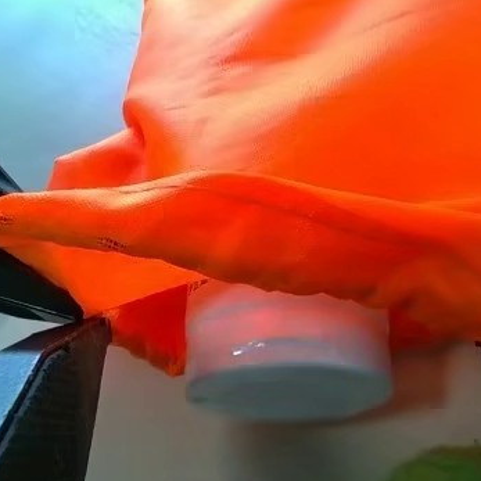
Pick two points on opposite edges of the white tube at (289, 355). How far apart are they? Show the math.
Physical span ≈ 3.4 cm
Edge pixels: (188, 347), (390, 364)
Span in pixels = √((390 − 188)² + (364 − 347)²) = 203 px
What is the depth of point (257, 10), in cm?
12.3
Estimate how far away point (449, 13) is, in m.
0.10
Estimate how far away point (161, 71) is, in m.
0.13
